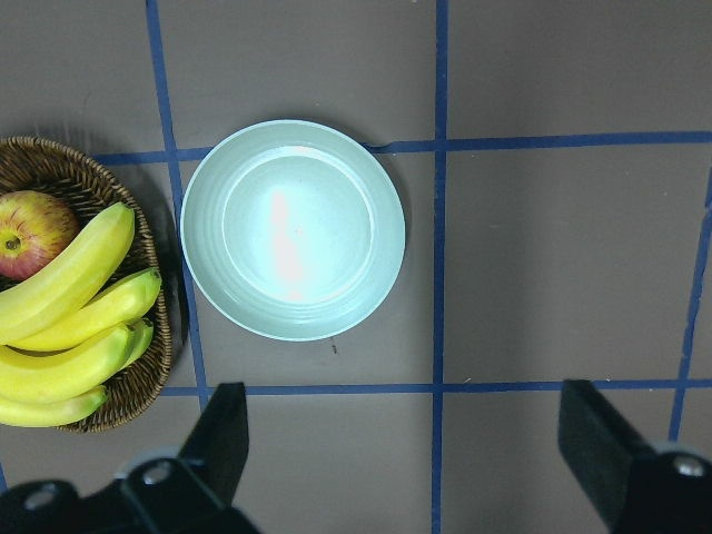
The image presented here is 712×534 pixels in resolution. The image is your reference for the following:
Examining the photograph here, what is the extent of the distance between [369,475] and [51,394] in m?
0.315

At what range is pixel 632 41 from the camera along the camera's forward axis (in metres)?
0.425

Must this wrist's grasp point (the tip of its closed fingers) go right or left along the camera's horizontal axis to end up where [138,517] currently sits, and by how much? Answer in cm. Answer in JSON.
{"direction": "left", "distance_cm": 5.0}

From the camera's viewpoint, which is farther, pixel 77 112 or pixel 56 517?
pixel 77 112

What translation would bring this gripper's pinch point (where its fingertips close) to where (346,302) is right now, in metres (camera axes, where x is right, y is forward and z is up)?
(-0.029, 0.325, 0.005)

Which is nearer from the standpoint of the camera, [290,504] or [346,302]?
[346,302]

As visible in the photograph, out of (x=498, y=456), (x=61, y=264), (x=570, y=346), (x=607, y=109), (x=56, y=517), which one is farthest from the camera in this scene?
(x=498, y=456)

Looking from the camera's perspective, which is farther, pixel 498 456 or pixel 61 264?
pixel 498 456

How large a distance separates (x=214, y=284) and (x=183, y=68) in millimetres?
189

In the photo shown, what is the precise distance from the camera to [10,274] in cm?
42.8

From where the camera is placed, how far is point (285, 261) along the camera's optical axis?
481 millimetres

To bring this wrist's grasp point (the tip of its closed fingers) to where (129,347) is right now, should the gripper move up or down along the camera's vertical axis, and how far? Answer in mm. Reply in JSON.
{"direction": "down", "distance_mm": 32}

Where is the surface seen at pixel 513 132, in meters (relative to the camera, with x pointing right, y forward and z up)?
(0.128, 0.449, 0.114)

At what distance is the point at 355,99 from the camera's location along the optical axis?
0.446 meters

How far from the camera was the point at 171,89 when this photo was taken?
1.475ft

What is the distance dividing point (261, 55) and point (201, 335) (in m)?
0.268

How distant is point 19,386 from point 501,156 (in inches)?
17.92

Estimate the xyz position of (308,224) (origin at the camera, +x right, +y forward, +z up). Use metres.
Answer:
(-0.051, 0.471, 0.037)

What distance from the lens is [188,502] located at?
0.089 m

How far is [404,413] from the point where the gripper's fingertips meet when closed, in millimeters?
390

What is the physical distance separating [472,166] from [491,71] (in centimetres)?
7.9

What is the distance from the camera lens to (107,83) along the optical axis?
1.477 feet

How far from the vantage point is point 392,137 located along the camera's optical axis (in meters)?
0.454

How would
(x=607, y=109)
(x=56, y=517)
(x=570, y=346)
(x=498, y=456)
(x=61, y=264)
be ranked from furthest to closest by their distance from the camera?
(x=498, y=456), (x=570, y=346), (x=607, y=109), (x=61, y=264), (x=56, y=517)

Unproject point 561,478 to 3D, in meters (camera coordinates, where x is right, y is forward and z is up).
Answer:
(0.207, 0.547, -0.225)

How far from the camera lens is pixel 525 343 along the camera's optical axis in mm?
504

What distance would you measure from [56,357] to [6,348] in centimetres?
4.5
